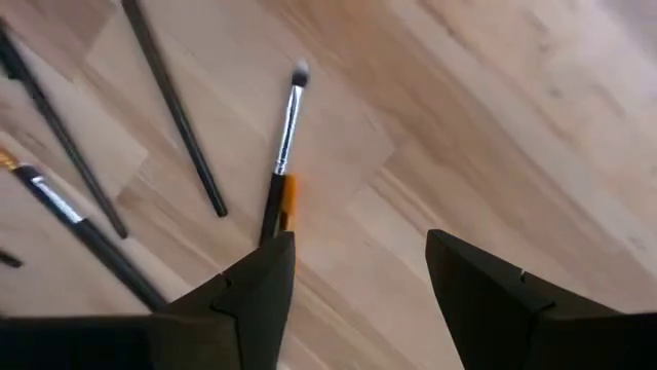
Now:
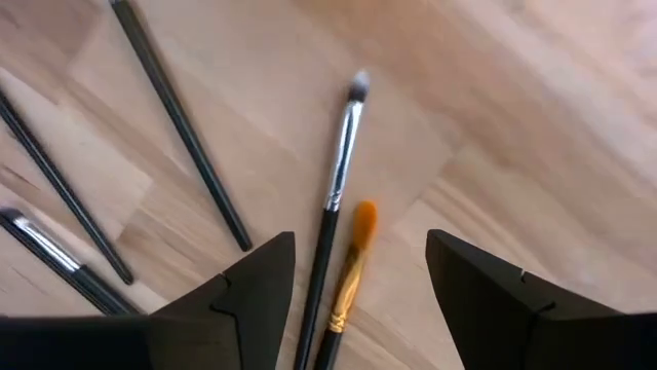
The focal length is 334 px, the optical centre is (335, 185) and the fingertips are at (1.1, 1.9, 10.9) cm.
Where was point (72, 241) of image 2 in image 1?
[77, 198]
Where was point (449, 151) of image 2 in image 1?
[392, 146]
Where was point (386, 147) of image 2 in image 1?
[339, 137]
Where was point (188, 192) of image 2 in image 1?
[176, 164]
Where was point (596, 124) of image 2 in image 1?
[512, 129]
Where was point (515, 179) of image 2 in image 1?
[446, 172]
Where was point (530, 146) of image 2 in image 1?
[459, 145]
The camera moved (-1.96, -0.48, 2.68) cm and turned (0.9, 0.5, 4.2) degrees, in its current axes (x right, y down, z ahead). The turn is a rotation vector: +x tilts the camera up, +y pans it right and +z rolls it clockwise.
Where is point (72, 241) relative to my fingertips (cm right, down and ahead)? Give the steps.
In image 1: (77, 198)
Lens distortion: small
With the camera's turn undone = (77, 198) rotated by (-0.9, -0.5, -4.2) degrees = (74, 222)
Disparity in y = 222 - 241 = -19 px
Pixels from centre = 222 - 185 = 37 px
Depth = (focal length * move down - pixels from centre * move ahead) / disparity = (334 * (-0.48) - 37 * 2.68) / (-19) = (-160.32 - 99.16) / (-19) = -259.48 / (-19) = 13.7 cm
Right of the camera: about -11.0 cm
Down from the camera: about 2.3 cm
Offset = (right, down, depth) - fingertips = (-11.0, 2.3, 13.7) - (1.1, 1.9, 10.9) = (-12.1, 0.4, 2.8) cm
Between the fingers? no
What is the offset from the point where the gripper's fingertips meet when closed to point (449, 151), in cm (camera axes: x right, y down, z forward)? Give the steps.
In image 1: (392, 146)
Lens distortion: small
With the camera's turn undone = (392, 146) rotated by (-0.9, -0.5, -4.2) degrees = (386, 147)
Disparity in x = 386 - 449 = -63 px
Pixels from centre = 386 - 335 = 51 px
Depth = (focal length * move right - pixels from centre * move ahead) / disparity = (334 * (-1.96) - 51 * 2.68) / (-63) = (-654.64 - 136.68) / (-63) = -791.32 / (-63) = 12.6 cm
Right of the camera = (x - centre x) * depth / focal length = (449 - 335) * 12.6 / 334 = 4.3 cm
Down from the camera = (y - centre y) * depth / focal length = (151 - 185) * 12.6 / 334 = -1.3 cm
Offset = (right, down, depth) - fingertips = (4.3, -1.3, 12.6) - (1.1, 1.9, 10.9) = (3.2, -3.2, 1.7) cm
Between the fingers? no
